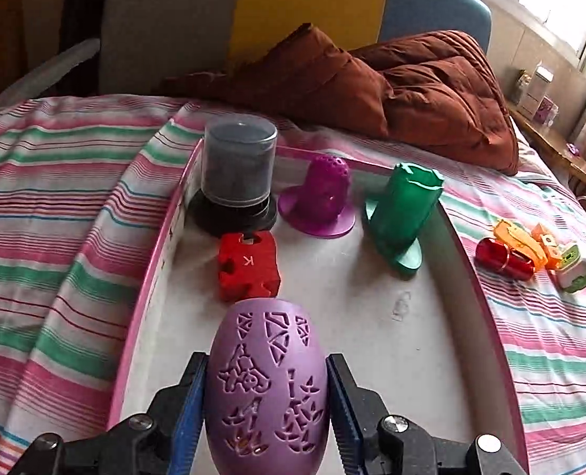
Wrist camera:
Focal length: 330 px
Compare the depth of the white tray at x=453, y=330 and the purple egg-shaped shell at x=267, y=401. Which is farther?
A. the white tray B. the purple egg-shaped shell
A
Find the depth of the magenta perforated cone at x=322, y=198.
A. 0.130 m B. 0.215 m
B
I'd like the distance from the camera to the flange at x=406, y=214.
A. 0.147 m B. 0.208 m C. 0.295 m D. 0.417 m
B
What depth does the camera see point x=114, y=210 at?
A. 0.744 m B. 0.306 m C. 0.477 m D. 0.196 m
D
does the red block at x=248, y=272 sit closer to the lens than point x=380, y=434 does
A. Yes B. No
B
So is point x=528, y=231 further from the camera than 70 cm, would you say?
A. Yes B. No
B
